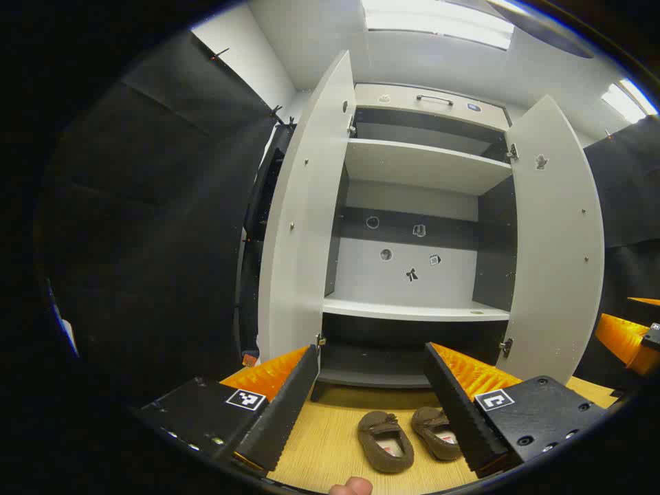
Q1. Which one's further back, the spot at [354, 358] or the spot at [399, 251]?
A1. The spot at [399, 251].

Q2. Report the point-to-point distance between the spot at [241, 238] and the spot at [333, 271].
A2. 606 mm.

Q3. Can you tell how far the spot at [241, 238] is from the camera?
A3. 1045 mm.

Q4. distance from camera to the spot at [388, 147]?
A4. 504 mm.

